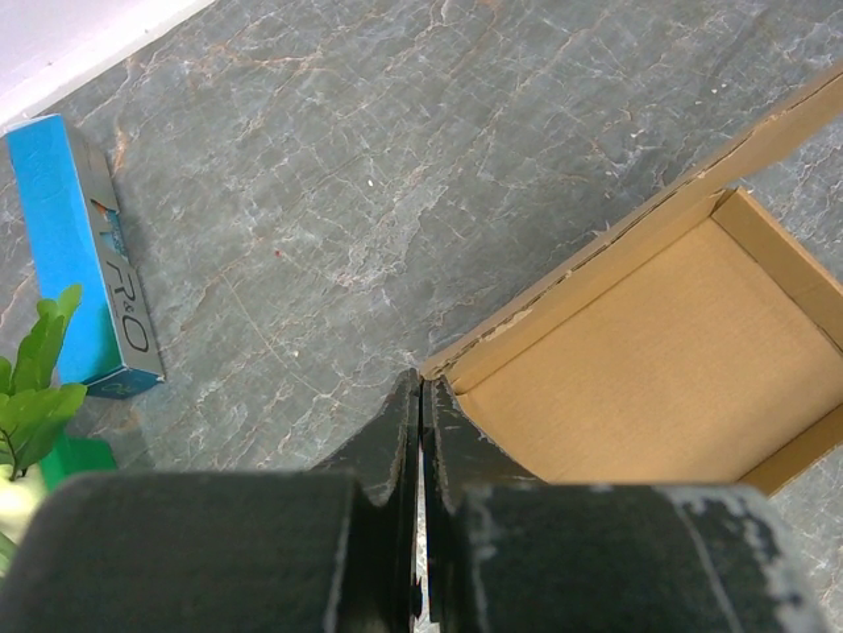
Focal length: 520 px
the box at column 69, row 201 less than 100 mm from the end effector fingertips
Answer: no
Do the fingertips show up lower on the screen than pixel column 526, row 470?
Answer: no
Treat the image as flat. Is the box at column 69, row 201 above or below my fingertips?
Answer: above
